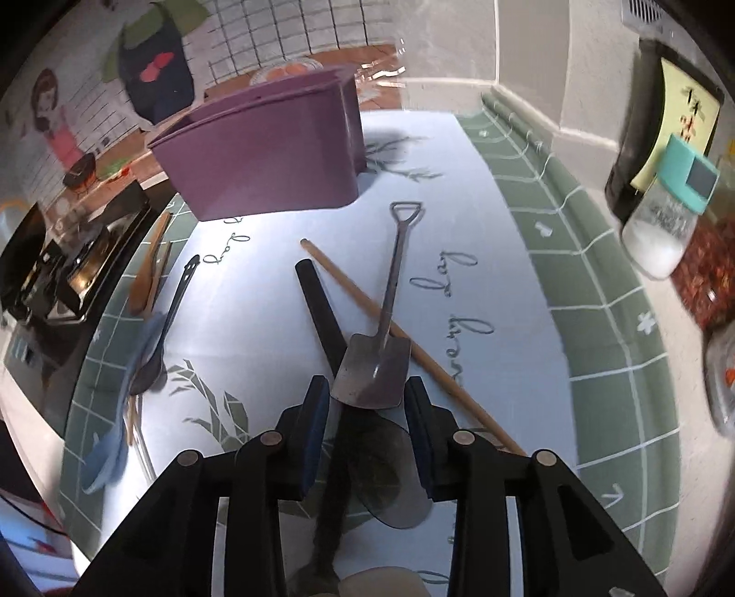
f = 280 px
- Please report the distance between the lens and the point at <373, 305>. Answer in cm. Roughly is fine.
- 16 centimeters
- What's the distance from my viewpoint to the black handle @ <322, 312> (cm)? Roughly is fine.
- 16 centimeters
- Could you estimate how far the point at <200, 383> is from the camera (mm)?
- 150 millimeters
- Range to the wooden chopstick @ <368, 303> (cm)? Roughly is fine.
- 17 centimeters
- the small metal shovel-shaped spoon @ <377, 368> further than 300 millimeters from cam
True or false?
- false
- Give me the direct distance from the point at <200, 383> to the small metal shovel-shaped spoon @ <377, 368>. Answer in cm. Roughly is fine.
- 11 centimeters
